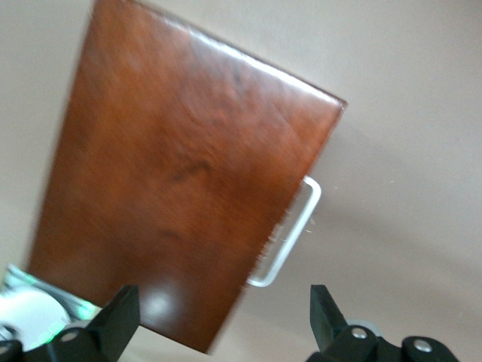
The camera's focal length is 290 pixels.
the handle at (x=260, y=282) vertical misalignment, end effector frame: 16.2 cm down
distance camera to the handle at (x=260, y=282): 56.4 cm
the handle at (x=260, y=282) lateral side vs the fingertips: Right
